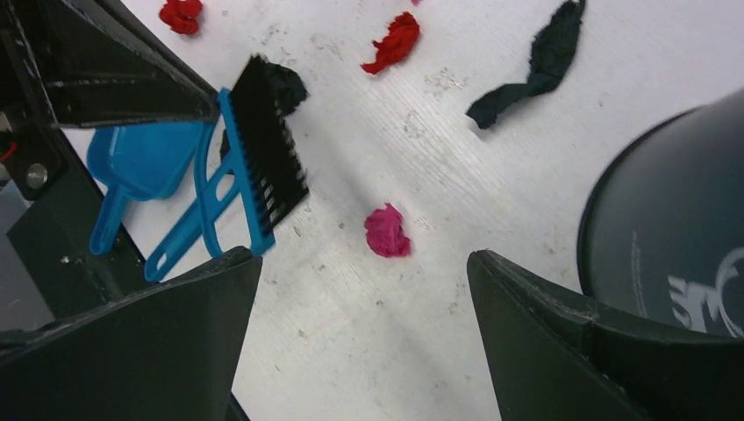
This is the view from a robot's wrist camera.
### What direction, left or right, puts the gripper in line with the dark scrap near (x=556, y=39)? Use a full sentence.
Horizontally, the dark scrap near (x=556, y=39) is offset from the gripper to the right.

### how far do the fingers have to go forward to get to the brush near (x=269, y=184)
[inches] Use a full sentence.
The forward offset of the brush near (x=269, y=184) from the gripper's fingertips along the tool axis is 1.5 inches.

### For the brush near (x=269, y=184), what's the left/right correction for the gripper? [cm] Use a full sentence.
Lining my fingers up with the brush near (x=269, y=184) takes a sideways move of 4.2 centimetres left.

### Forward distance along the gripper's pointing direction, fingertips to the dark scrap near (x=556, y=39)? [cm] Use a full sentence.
For the fingertips to be even with the dark scrap near (x=556, y=39), the arm must advance 22.0 centimetres.

